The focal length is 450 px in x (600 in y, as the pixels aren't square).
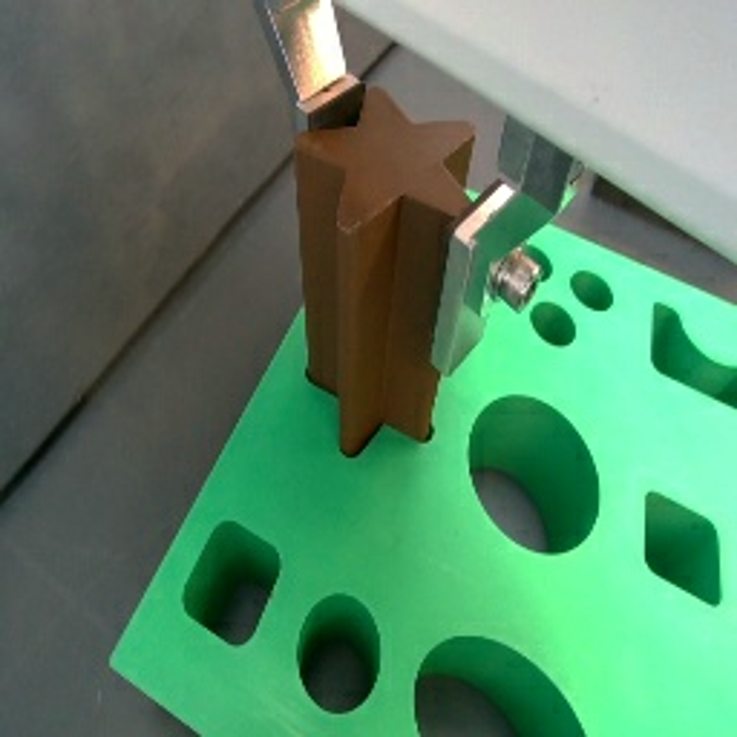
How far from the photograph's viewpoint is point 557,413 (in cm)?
19.4

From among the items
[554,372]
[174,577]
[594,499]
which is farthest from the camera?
[554,372]

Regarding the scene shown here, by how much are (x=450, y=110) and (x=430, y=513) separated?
31.3 cm

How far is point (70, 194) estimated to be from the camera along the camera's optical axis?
22.9 cm

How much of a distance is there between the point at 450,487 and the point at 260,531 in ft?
0.236

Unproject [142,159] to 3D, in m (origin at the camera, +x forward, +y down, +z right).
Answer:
(0.255, -0.091, -0.124)

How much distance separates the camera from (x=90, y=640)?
0.608 ft

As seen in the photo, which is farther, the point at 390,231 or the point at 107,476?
the point at 107,476

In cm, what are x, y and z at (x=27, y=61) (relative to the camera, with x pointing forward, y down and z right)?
(21.8, -11.3, -16.2)

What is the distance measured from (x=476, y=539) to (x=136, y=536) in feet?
0.497

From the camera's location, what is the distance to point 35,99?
0.720 ft

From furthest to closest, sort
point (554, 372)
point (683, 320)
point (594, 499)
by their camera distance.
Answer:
point (683, 320), point (554, 372), point (594, 499)

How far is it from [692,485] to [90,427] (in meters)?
0.277

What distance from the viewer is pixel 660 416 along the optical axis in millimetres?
196

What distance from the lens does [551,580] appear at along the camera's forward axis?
16.0cm

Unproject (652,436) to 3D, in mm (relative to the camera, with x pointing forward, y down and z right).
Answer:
(191, 21, 125)

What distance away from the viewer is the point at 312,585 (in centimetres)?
15.3

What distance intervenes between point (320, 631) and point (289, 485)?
1.79 inches

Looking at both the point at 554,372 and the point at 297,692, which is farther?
the point at 554,372

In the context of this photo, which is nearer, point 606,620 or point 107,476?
point 606,620

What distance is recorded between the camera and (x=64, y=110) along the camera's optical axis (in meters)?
0.228

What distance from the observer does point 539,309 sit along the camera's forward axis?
0.739ft

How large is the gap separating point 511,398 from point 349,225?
11.2cm
